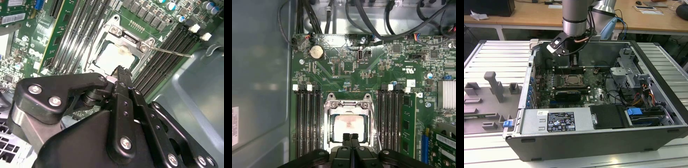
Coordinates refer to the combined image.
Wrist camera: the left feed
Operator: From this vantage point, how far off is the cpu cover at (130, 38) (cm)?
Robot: 18.1 cm
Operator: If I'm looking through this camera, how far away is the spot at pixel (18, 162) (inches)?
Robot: 8.6 in
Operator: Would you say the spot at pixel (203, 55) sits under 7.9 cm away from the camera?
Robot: nope
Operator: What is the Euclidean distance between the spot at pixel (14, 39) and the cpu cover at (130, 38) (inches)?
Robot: 6.2 in
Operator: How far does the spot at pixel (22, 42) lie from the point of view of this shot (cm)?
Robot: 18.8 cm
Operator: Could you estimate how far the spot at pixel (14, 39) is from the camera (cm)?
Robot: 18.6 cm
